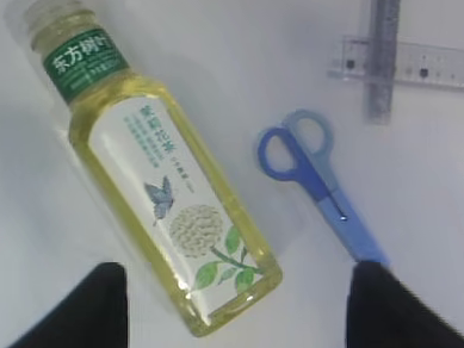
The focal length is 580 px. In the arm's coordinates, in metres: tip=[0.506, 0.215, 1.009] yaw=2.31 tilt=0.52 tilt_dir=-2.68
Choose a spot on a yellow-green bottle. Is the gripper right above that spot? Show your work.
Yellow-green bottle: at (154, 156)
Where the gripper would land: (178, 256)
Error right in the picture ≈ -0.014 m
Error up in the picture ≈ 0.050 m
Picture right, in the arm's axes = (cos(yaw), sin(yaw)) = (cos(2.31), sin(2.31)) = (-0.674, 0.739)
Picture up, in the arm's axes = (-sin(yaw), cos(yaw)) = (-0.739, -0.674)
Move = error right × picture right + error up × picture up = -0.014 × (-0.674, 0.739) + 0.050 × (-0.739, -0.674) = (-0.028, -0.044) m
New position = tip + move = (0.506, 0.215) + (-0.028, -0.044) = (0.478, 0.171) m
Distance to move = √((-0.028)² + (-0.044)²) = 0.052 m
Lined up (within 0.02 m)? 0.052 ≥ 0.02, so no
